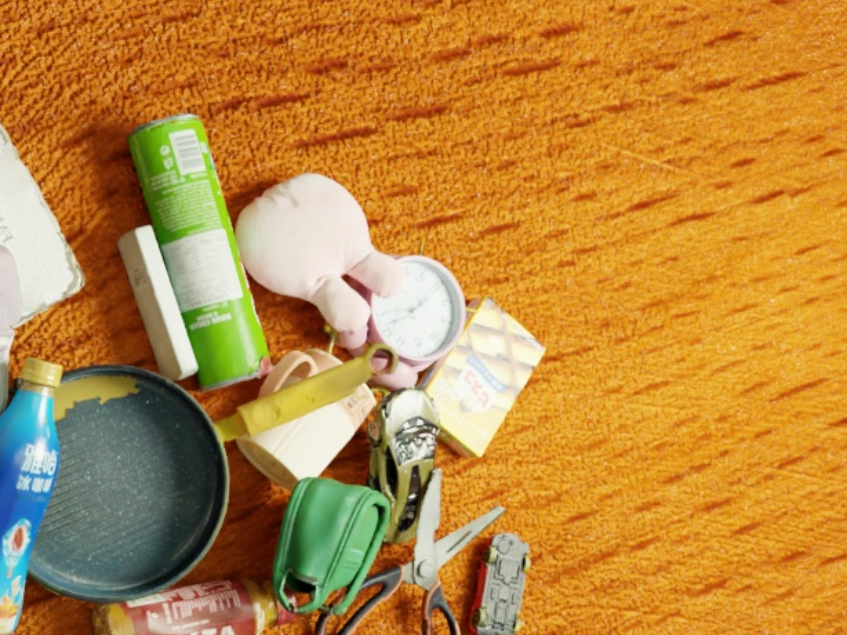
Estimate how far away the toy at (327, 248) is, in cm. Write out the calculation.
Opposite edges: (255, 198), (387, 294)
Physical span across the line of sight ~ 14.8 cm
Span in pixels = sqrt((387 - 255)**2 + (294 - 198)**2) = 163 px
Focal length ~ 1270 px
Depth = focal length * physical span / span in pixels = 1270 * 14.8 / 163 = 115.3 cm
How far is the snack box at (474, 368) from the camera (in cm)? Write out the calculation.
Opposite edges: (521, 324), (441, 437)
Physical span across the line of sight ~ 13.6 cm
Span in pixels = sqrt((521 - 441)**2 + (437 - 324)**2) = 138 px
Depth = focal length * physical span / span in pixels = 1270 * 13.6 / 138 = 125.2 cm
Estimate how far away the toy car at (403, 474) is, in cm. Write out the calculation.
Opposite edges: (403, 389), (403, 542)
Physical span across the line of sight ~ 14.2 cm
Span in pixels = 542 - 389 = 153 px
Depth = focal length * physical span / span in pixels = 1270 * 14.2 / 153 = 117.9 cm
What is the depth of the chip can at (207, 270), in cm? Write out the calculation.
Opposite edges: (162, 119), (239, 382)
Physical span across the line of sight ~ 24.1 cm
Span in pixels = sqrt((239 - 162)**2 + (382 - 119)**2) = 274 px
Depth = focal length * physical span / span in pixels = 1270 * 24.1 / 274 = 111.7 cm
